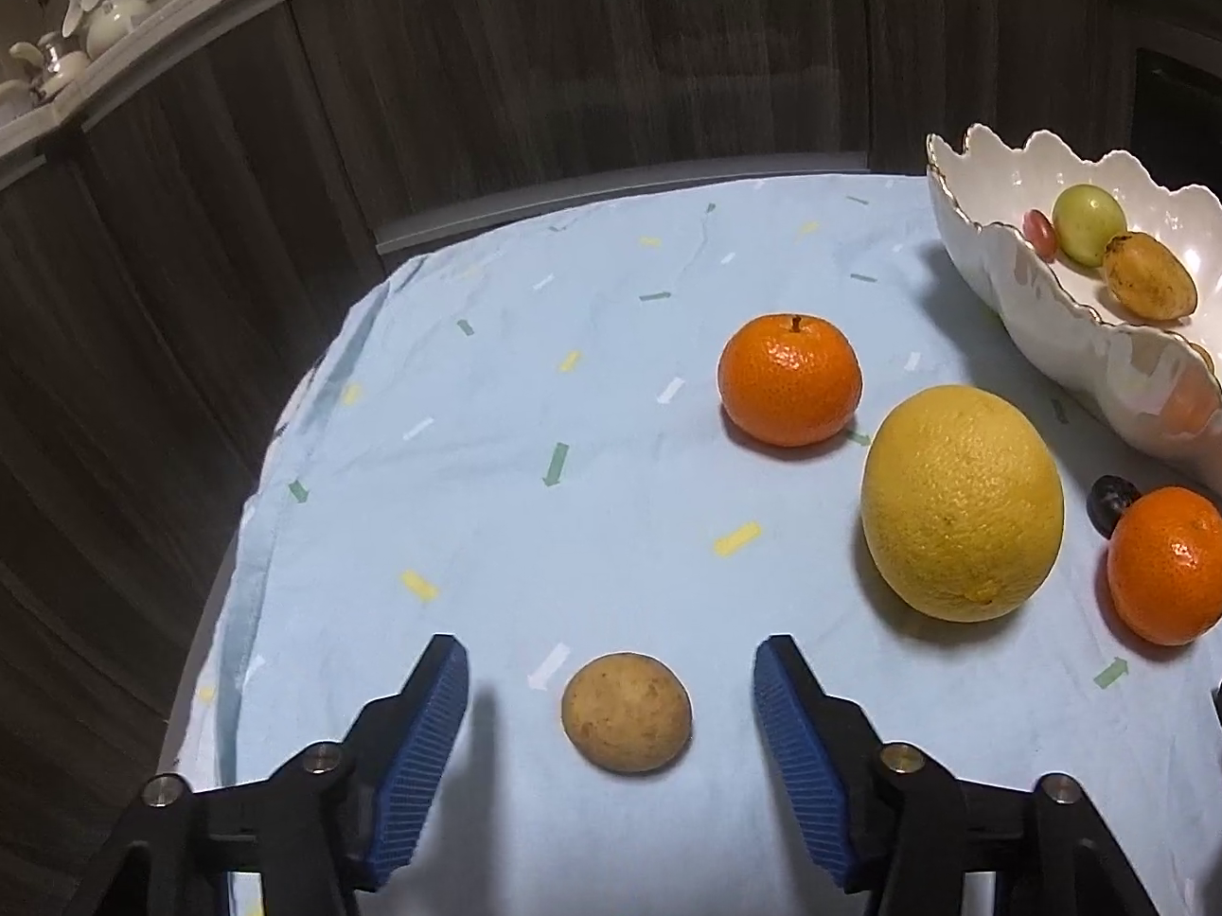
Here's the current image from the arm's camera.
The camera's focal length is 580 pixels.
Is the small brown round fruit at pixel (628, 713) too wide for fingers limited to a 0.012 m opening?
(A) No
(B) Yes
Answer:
(B)
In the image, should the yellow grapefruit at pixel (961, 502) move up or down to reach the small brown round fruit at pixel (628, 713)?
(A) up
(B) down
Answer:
(B)
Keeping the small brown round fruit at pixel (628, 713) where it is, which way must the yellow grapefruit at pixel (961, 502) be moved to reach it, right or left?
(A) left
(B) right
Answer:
(A)
